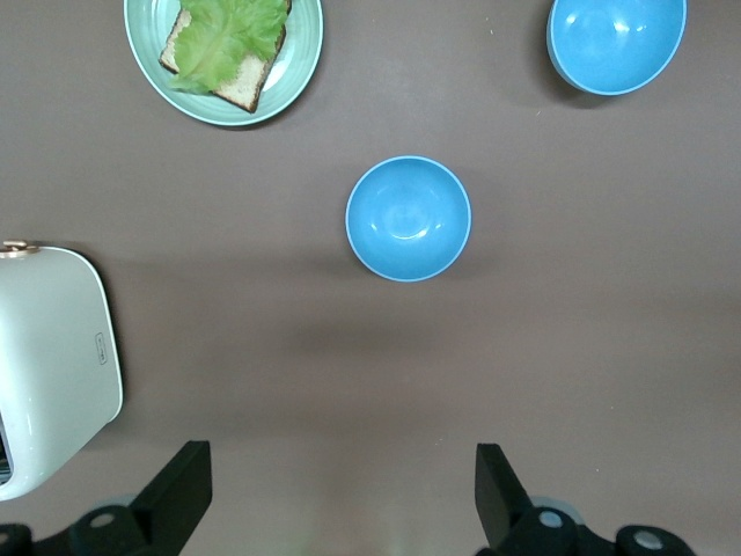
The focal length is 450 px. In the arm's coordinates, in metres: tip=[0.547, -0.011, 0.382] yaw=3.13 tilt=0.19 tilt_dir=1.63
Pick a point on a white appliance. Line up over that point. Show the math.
White appliance: pixel (60, 371)
Going straight down, the gripper lands at: (359, 254)
Offset right in the image ≈ -0.304 m
Offset up in the image ≈ -0.099 m
Image right, in the arm's axes = (cos(yaw), sin(yaw)) = (cos(3.13), sin(3.13)) = (-1.000, 0.012)
Image up, in the arm's axes = (-sin(yaw), cos(yaw)) = (-0.012, -1.000)
Move = offset right × image right + offset up × image up = -0.304 × (-1.000, 0.012) + (-0.099) × (-0.012, -1.000) = (0.305, 0.095) m
Target = tip + move = (0.547, -0.011) + (0.305, 0.095) = (0.852, 0.084) m
Distance to move = √(0.305² + 0.095²) = 0.319 m
Lined up already (within 0.02 m)? 0.319 ≥ 0.02, so no
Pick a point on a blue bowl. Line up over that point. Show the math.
Blue bowl: pixel (408, 217)
Going straight down, the gripper lands at: (359, 254)
Offset right in the image ≈ 0.057 m
Offset up in the image ≈ 0.035 m
Image right, in the arm's axes = (cos(yaw), sin(yaw)) = (cos(3.13), sin(3.13)) = (-1.000, 0.012)
Image up, in the arm's axes = (-sin(yaw), cos(yaw)) = (-0.012, -1.000)
Move = offset right × image right + offset up × image up = 0.057 × (-1.000, 0.012) + 0.035 × (-0.012, -1.000) = (-0.057, -0.034) m
Target = tip + move = (0.547, -0.011) + (-0.057, -0.034) = (0.490, -0.045) m
Distance to move = √((-0.057)² + (-0.034)²) = 0.066 m
Lined up already (within 0.02 m)? 0.066 ≥ 0.02, so no
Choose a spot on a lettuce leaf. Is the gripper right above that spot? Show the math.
Lettuce leaf: pixel (227, 29)
Going straight down, the gripper lands at: (359, 254)
Offset right in the image ≈ -0.126 m
Offset up in the image ≈ 0.229 m
Image right, in the arm's axes = (cos(yaw), sin(yaw)) = (cos(3.13), sin(3.13)) = (-1.000, 0.012)
Image up, in the arm's axes = (-sin(yaw), cos(yaw)) = (-0.012, -1.000)
Move = offset right × image right + offset up × image up = -0.126 × (-1.000, 0.012) + 0.229 × (-0.012, -1.000) = (0.123, -0.231) m
Target = tip + move = (0.547, -0.011) + (0.123, -0.231) = (0.670, -0.242) m
Distance to move = √(0.123² + (-0.231)²) = 0.262 m
Lined up (within 0.02 m)? 0.262 ≥ 0.02, so no
